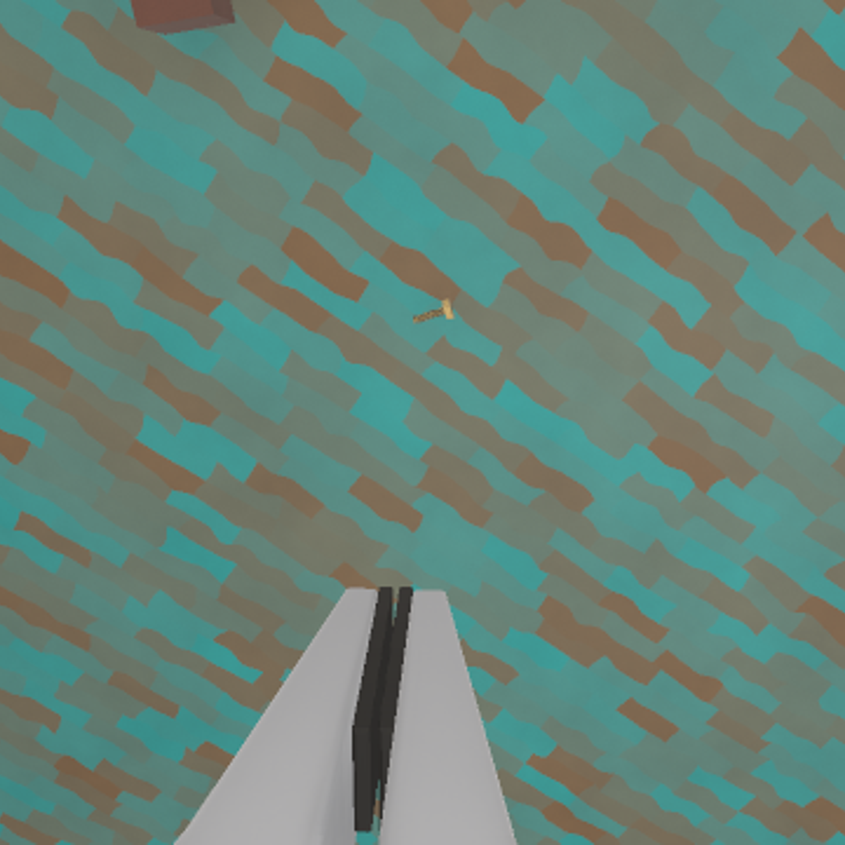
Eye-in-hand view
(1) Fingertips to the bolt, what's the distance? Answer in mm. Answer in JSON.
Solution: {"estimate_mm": 270}
